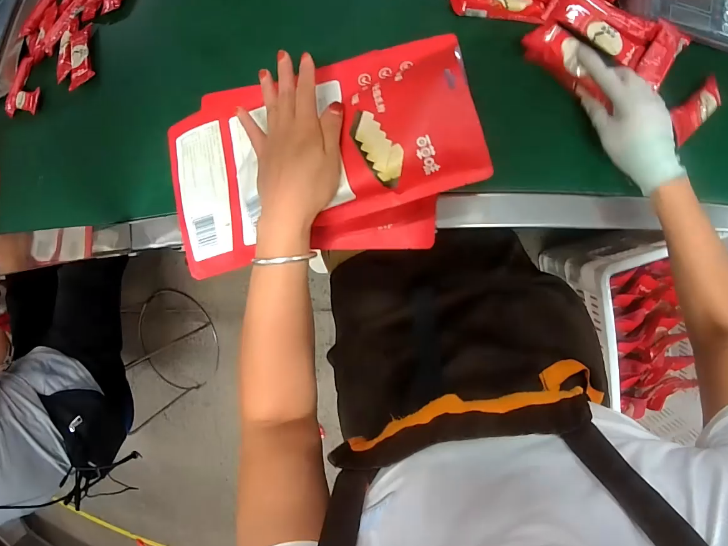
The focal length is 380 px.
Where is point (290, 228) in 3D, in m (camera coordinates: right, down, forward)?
(-0.066, -0.040, 0.338)

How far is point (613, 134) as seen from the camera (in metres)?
0.310

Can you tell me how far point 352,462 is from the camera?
28.8 centimetres

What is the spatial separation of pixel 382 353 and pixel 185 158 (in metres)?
0.358

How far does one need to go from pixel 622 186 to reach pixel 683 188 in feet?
0.300

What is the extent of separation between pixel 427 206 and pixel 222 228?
238 mm

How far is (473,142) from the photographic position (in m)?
0.324

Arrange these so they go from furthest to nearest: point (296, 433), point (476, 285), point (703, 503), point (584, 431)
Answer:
point (476, 285) > point (296, 433) > point (584, 431) > point (703, 503)

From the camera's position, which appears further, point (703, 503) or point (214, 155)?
point (214, 155)

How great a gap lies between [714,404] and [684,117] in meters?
0.347

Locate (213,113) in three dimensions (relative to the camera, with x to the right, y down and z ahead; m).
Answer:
(-0.194, -0.196, 0.425)

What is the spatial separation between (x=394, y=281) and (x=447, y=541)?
1.183 ft

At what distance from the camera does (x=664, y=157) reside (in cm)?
28.1

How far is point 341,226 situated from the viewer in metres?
0.418

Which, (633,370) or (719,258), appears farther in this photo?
(633,370)

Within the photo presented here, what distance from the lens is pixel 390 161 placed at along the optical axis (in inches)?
13.61

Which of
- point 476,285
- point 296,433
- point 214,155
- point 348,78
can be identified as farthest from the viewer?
point 476,285

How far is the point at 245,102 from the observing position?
0.421 metres

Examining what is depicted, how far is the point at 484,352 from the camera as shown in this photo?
1.472 feet

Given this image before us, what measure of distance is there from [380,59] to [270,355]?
0.325 meters

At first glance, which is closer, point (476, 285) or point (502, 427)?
point (502, 427)

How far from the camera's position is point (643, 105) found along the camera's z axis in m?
0.274

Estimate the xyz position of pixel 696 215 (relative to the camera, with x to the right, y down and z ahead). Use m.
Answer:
(0.324, -0.060, 0.270)
